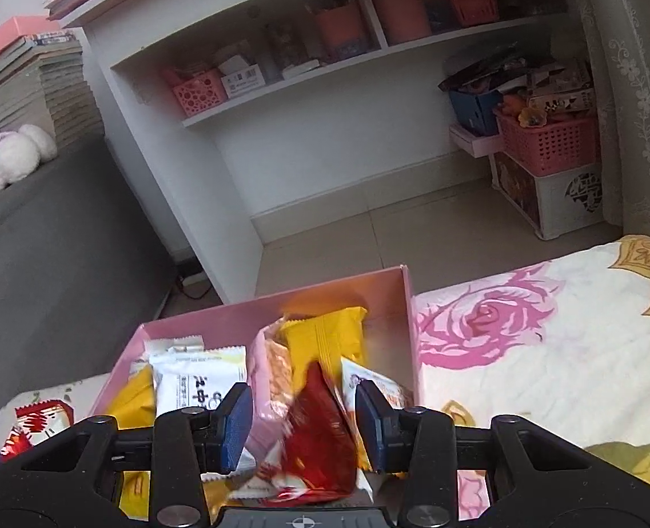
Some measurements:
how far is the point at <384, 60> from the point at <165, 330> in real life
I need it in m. ~0.896 m
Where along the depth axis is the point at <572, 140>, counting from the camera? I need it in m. ~0.695 m
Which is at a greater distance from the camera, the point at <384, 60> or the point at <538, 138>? the point at <384, 60>
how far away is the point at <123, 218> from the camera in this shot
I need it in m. ~0.974 m
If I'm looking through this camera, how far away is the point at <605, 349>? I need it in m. ~0.233 m
